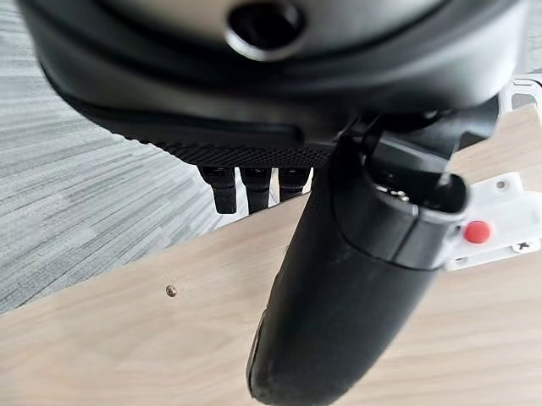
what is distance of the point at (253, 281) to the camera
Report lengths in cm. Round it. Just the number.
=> 11
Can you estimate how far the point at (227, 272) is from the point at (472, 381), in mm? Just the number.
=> 114
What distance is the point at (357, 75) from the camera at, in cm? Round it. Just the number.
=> 4
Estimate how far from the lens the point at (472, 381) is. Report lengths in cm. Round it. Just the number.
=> 11
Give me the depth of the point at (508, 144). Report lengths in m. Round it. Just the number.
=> 0.09
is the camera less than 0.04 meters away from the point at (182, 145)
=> Nope.
